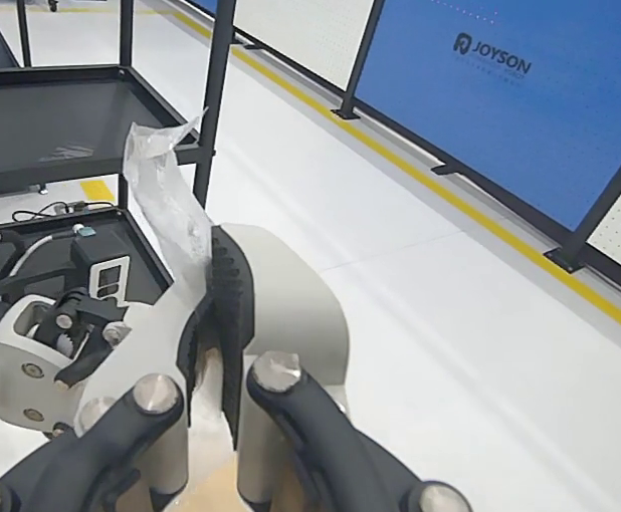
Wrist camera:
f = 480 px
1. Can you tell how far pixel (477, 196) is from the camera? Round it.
About 97 in
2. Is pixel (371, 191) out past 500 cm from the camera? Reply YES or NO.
NO
